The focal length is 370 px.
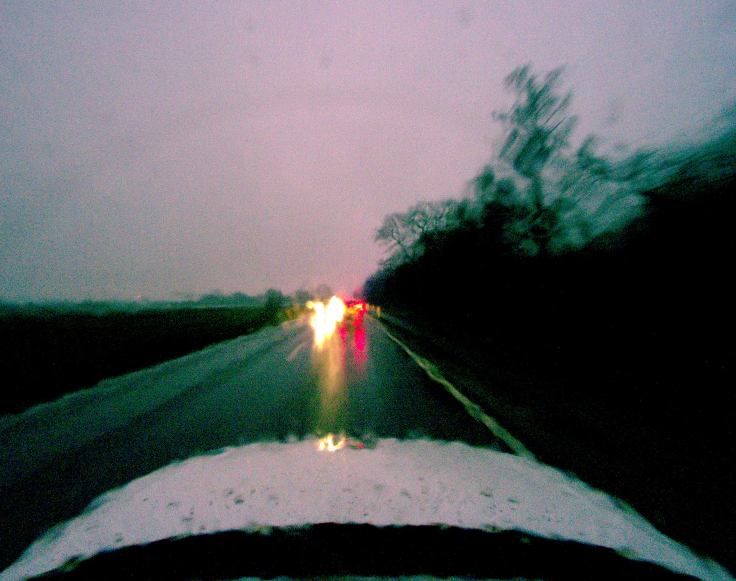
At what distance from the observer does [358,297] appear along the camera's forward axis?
2414cm

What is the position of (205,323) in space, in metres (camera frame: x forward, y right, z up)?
(42.42, -19.03, -3.78)

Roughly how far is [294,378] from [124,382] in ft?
13.4

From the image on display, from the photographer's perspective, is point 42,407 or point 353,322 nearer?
point 42,407

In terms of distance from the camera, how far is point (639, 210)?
11.3 m

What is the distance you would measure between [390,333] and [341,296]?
798 cm

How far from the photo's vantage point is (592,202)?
17720mm

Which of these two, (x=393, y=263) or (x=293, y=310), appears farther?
(x=393, y=263)

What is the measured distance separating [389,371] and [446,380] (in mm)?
1415

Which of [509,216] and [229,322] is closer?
[509,216]

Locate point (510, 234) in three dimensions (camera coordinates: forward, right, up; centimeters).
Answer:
(1870, 696, 271)

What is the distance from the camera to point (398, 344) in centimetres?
1302

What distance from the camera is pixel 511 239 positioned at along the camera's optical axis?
1845 centimetres

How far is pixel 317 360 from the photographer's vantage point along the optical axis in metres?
9.25

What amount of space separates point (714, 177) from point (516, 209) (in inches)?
434

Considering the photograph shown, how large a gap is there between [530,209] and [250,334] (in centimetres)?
1522

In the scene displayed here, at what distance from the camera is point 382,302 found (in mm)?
36984

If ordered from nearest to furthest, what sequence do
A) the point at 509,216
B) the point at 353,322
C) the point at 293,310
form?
the point at 509,216, the point at 353,322, the point at 293,310

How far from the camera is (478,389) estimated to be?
675cm

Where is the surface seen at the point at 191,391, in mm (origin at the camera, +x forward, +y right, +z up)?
(6478, -3179, -1798)

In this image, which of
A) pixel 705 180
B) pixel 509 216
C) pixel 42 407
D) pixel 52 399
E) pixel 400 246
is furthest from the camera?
pixel 400 246

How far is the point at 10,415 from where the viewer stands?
227 inches

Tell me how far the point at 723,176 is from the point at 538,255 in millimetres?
8056
